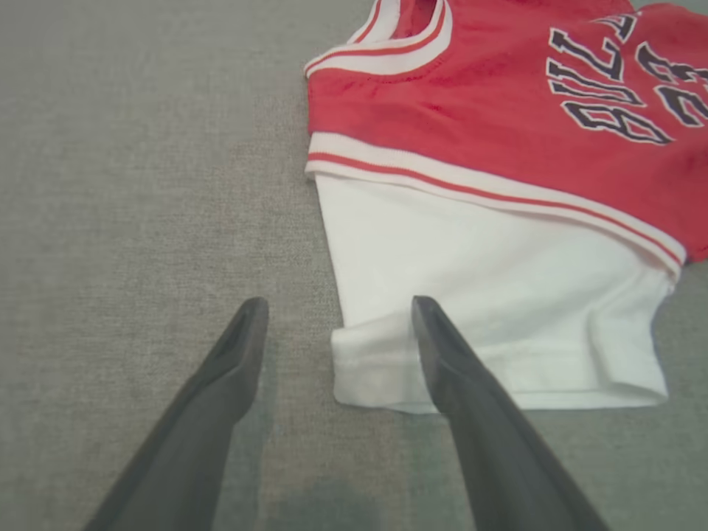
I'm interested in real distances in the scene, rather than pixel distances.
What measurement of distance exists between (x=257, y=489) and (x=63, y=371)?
0.231ft

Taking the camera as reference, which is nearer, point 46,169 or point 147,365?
point 147,365

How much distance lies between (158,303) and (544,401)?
13.4 cm

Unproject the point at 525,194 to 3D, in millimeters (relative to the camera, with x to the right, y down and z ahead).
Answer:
(70, -29, 151)

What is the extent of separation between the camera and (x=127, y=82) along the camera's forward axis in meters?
0.176

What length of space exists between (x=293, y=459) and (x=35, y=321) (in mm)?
95

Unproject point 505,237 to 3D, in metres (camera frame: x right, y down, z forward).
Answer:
(0.058, -0.011, 0.142)

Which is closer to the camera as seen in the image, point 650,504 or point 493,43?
point 650,504

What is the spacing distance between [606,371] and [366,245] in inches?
3.63

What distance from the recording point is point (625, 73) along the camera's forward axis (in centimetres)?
21.2

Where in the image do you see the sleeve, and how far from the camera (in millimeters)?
[502, 294], 125 millimeters

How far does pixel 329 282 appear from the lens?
13.3cm

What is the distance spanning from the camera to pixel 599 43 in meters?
0.216

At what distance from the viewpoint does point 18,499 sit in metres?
0.095

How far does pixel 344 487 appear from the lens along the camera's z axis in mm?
108

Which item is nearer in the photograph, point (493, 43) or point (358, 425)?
point (358, 425)

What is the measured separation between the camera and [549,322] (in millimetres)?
128

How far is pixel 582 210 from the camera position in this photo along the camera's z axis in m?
0.145
